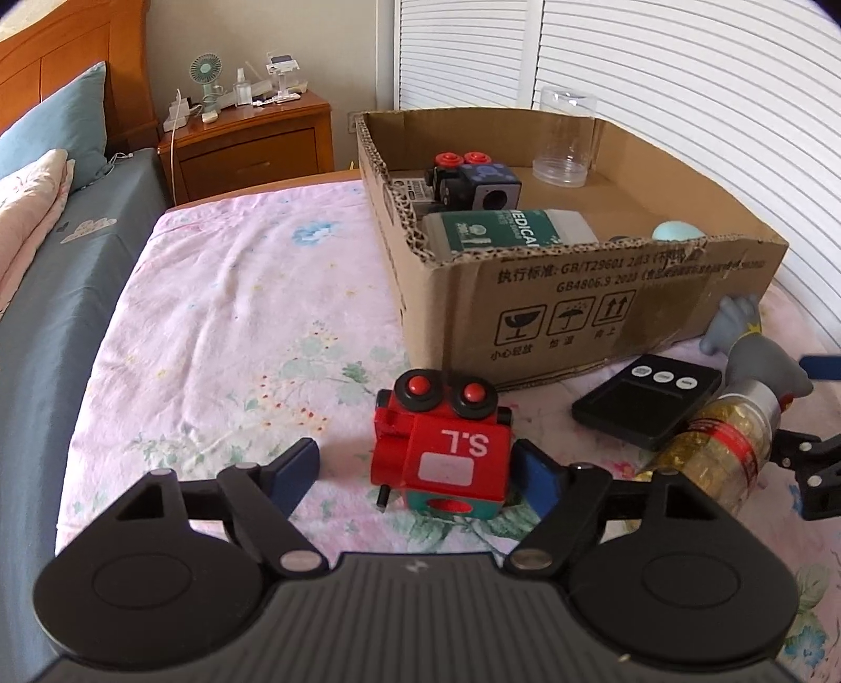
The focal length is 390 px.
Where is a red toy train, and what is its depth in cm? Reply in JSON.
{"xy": [442, 449], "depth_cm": 12.9}
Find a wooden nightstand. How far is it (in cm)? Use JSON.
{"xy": [252, 145], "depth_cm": 85.9}
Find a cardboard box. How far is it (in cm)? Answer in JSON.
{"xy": [521, 316], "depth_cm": 14.4}
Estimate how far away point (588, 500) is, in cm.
7.7
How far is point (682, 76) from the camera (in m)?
0.341
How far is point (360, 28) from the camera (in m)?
1.025
